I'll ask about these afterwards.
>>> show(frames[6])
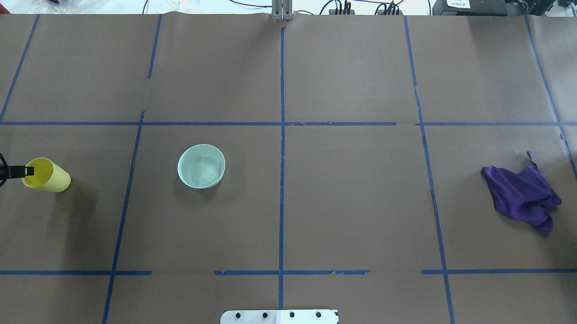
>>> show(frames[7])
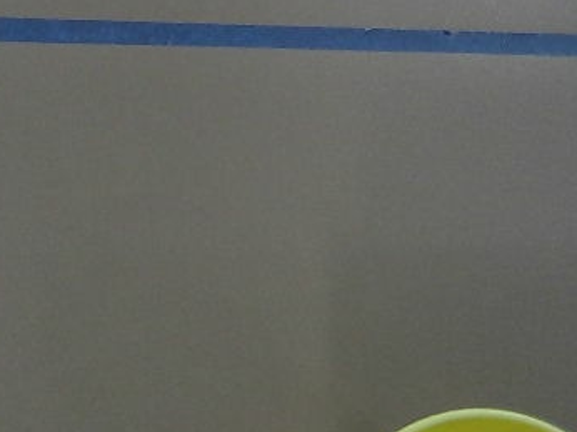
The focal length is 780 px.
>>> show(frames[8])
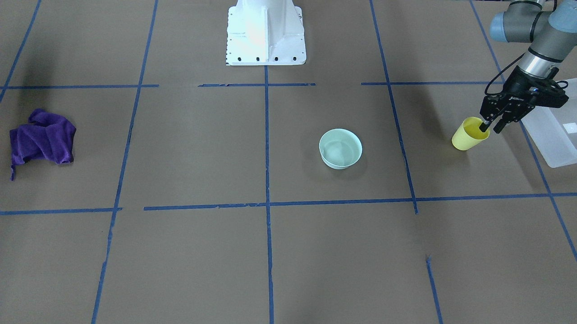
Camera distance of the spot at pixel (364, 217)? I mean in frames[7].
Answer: about 0.271 m
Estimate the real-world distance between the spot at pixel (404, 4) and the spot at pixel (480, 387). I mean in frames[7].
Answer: about 0.143 m
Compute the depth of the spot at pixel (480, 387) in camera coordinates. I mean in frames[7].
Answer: about 0.262 m
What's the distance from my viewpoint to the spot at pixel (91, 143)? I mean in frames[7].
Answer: about 0.260 m
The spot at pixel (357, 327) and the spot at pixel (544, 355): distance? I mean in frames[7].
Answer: about 0.064 m
